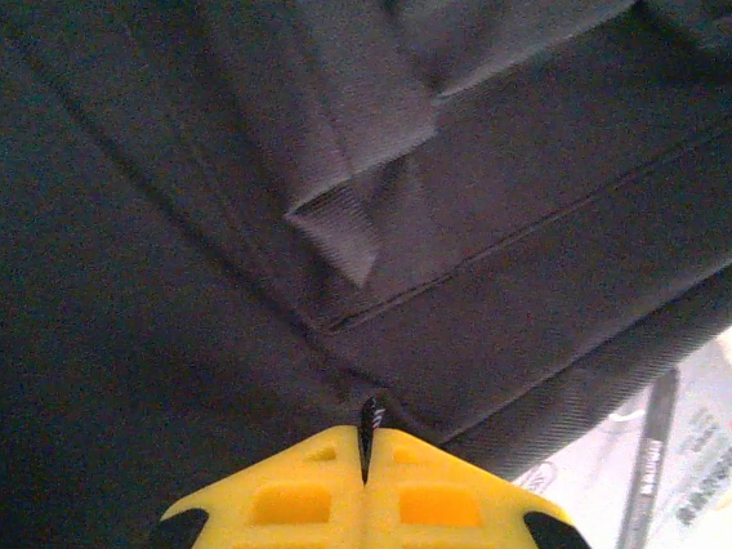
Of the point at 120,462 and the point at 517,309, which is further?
the point at 517,309

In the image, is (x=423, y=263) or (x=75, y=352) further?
(x=423, y=263)

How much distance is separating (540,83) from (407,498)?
135 mm

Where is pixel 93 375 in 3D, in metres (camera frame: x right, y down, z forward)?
(-0.066, 0.024, 0.121)

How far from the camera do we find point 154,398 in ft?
0.41

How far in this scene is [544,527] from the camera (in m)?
0.06

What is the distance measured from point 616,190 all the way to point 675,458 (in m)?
0.14

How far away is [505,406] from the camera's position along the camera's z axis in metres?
0.13

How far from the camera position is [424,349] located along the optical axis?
13.8 centimetres

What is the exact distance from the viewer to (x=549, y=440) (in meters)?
0.13

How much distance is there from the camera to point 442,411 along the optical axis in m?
0.13

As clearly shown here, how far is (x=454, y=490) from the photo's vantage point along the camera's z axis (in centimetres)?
7.2

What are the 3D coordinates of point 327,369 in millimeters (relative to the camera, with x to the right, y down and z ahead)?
(-10, 25, 133)

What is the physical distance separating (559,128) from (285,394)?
0.379 feet

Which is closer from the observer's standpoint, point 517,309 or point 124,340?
point 124,340

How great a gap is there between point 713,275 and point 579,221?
1.87 inches

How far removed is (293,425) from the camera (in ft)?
0.42

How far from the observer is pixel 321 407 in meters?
0.13

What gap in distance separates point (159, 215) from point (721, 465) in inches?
10.21

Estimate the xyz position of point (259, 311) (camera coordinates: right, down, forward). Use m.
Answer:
(-0.028, 0.010, 0.132)
